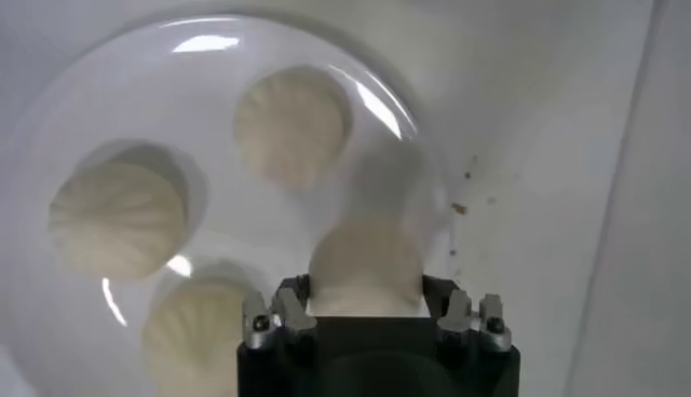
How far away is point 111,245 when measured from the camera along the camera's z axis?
224 mm

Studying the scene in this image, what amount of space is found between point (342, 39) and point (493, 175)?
17.4 centimetres

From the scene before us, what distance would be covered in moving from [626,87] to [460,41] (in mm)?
177

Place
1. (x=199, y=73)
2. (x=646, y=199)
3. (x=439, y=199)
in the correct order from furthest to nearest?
(x=646, y=199) > (x=439, y=199) > (x=199, y=73)

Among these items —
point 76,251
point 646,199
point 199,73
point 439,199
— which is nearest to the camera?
point 76,251

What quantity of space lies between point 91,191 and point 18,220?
0.06 metres

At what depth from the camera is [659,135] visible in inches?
13.61

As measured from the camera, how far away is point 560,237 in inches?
12.95

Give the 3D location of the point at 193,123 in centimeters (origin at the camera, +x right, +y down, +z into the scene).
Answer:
(-11.6, -5.7, 26.2)

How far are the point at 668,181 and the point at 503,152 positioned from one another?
186 mm

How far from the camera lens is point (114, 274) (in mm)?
232

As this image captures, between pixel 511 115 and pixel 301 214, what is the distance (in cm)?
20.4

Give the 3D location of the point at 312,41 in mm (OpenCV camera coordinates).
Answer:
(-28, -120, 266)

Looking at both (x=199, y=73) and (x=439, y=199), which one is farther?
(x=439, y=199)

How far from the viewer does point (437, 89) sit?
300 mm

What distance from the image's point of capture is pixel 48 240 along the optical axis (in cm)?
24.3

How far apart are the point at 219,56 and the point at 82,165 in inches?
4.84

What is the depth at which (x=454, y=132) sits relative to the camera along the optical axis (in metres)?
0.30

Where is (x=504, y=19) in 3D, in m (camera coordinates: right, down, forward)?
(0.137, -0.159, 0.310)

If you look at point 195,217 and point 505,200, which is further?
point 505,200

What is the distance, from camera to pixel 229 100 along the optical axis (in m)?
0.27

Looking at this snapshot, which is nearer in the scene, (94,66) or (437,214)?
(94,66)

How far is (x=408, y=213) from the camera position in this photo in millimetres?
295
